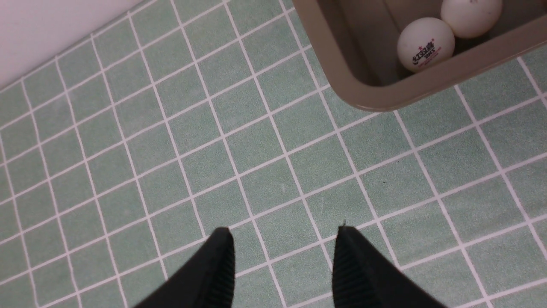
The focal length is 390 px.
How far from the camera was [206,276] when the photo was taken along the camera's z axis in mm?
85

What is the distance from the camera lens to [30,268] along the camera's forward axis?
38.7cm

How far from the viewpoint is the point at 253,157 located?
338mm

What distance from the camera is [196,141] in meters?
0.35

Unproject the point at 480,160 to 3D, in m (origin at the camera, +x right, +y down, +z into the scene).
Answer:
(0.153, 0.001, 0.289)

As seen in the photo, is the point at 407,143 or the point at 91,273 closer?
the point at 407,143

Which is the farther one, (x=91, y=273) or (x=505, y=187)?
(x=91, y=273)

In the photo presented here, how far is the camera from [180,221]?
349 millimetres

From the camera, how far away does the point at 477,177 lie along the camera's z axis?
0.945ft

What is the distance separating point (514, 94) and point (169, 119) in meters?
0.29

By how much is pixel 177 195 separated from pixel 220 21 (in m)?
0.17

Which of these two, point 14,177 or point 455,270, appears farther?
point 14,177

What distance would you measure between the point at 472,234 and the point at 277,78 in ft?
0.65

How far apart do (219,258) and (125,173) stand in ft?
1.01

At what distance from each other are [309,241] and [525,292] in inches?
6.15

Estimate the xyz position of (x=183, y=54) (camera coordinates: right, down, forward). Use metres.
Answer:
(-0.088, -0.100, 0.370)

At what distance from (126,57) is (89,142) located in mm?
92

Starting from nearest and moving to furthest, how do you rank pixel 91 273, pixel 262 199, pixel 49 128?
pixel 262 199 → pixel 91 273 → pixel 49 128

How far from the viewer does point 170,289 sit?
79mm

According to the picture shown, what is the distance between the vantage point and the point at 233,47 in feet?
1.17

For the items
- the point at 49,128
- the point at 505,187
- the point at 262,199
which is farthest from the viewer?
the point at 49,128

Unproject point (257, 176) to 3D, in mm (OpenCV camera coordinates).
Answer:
(-16, 15, 335)

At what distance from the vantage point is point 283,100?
1.105 ft
